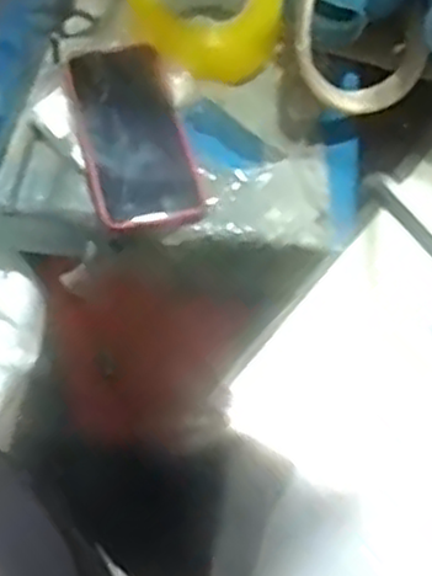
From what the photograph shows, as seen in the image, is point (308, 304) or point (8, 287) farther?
point (8, 287)

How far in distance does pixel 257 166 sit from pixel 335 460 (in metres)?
0.248

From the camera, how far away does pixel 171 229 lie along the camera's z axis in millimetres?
625

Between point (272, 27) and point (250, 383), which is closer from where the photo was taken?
point (250, 383)

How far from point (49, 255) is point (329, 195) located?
0.736ft

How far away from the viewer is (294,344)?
549mm

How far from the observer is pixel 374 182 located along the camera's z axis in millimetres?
633

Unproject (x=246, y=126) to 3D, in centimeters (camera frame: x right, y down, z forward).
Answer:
(2.5, -12.9, 67.6)

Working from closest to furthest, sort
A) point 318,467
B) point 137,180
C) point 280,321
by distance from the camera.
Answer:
point 318,467, point 280,321, point 137,180

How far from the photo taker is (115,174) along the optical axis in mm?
630

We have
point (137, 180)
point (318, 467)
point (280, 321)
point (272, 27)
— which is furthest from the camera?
point (272, 27)

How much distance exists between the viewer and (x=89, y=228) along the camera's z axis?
25.03 inches

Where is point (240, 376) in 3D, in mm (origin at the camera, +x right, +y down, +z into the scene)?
(15, 54, 543)

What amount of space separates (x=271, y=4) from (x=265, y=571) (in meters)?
0.438

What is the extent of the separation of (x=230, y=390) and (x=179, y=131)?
0.744 ft

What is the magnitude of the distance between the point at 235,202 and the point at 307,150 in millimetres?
79

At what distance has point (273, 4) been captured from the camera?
0.700 meters

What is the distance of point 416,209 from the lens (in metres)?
0.618

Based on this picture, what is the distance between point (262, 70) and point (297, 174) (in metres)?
0.126

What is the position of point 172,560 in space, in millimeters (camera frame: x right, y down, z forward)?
(-48, 291, 961)

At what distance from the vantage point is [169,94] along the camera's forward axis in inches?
26.49

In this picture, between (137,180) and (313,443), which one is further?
(137,180)

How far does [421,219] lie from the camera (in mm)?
612
